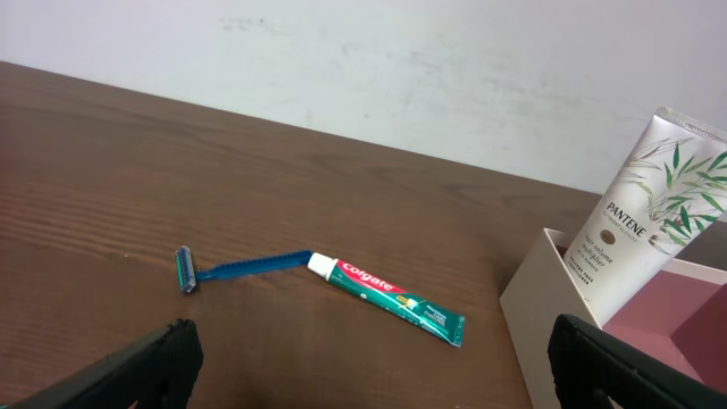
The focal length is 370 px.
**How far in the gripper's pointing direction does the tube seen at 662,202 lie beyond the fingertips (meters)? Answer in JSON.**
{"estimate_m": 0.140}

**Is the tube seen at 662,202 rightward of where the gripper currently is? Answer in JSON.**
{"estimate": true}

